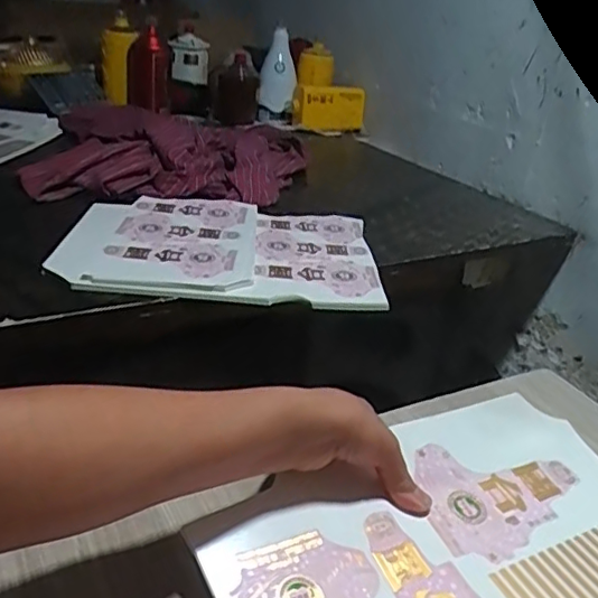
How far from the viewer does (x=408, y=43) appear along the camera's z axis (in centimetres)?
119.9

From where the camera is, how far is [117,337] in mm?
648

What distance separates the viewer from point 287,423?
0.386 m

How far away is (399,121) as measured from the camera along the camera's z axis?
51.87 inches

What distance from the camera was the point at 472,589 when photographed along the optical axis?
1.320 ft

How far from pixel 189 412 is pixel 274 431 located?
5.8 centimetres

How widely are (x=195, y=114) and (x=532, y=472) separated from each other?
1.138 m

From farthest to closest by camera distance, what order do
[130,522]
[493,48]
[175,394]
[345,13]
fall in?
[345,13]
[493,48]
[130,522]
[175,394]

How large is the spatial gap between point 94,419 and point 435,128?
1062 millimetres

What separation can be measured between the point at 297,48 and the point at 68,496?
142.7 centimetres

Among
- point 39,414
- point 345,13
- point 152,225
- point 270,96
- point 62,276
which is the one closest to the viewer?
point 39,414

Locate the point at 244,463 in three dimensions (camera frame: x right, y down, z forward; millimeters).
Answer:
(-33, 99, 379)

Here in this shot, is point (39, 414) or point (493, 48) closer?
point (39, 414)

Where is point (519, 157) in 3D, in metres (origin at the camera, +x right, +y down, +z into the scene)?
(0.373, -0.240, 1.066)

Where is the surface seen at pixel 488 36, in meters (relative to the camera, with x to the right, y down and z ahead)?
(0.323, -0.447, 1.072)

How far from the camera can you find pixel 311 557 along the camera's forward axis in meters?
0.397

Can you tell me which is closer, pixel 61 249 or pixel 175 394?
pixel 175 394

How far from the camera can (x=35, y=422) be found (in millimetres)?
289

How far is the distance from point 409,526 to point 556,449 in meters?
0.167

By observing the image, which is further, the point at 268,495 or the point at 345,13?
the point at 345,13

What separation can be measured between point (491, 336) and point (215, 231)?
22.28 inches

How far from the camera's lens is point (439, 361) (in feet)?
3.718

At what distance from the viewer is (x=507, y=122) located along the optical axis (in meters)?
1.069
